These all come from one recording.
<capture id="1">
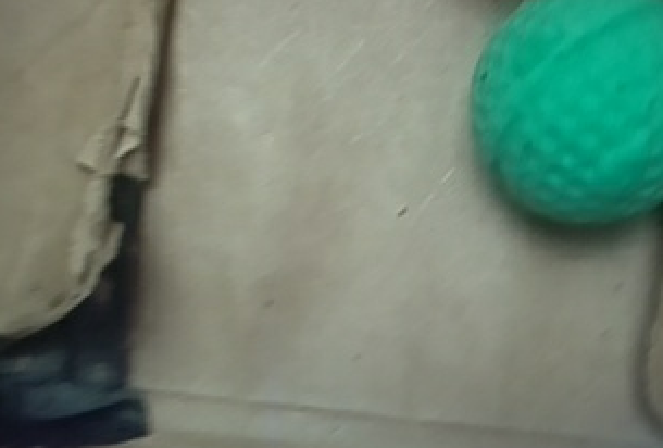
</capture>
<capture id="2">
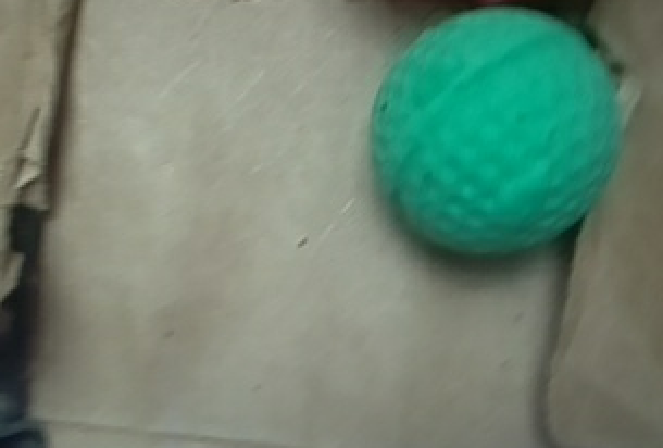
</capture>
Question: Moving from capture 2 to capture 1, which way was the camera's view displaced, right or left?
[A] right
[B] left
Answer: [B]

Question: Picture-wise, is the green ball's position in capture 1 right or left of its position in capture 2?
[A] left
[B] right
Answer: [B]

